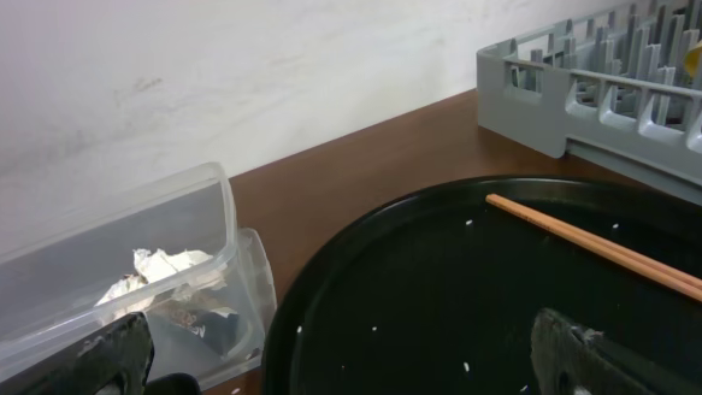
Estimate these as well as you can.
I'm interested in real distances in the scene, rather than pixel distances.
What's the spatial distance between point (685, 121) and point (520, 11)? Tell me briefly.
It's about 433 millimetres.

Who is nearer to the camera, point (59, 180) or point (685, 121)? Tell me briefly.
That's point (685, 121).

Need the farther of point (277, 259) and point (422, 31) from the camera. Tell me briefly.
Point (422, 31) lies farther out.

